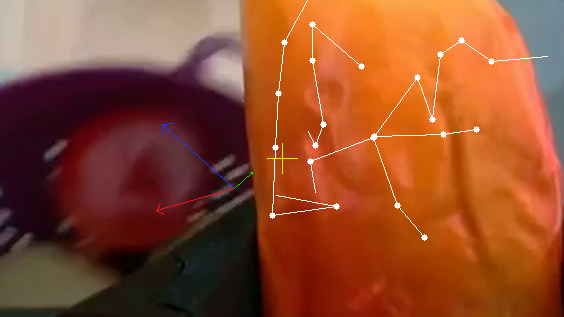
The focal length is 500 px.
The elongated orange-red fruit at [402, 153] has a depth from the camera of 74 mm.
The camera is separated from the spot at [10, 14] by 387 mm.
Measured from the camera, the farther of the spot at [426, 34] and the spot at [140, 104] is the spot at [140, 104].
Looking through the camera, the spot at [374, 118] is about 75 mm away.
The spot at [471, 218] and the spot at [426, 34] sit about 29 mm from each other.
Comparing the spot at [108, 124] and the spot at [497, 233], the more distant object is the spot at [108, 124].
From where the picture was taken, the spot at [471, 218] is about 72 mm away.
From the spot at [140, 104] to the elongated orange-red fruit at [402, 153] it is 110 mm.
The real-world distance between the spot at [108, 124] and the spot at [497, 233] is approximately 124 mm.
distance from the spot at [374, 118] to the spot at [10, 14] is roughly 392 mm
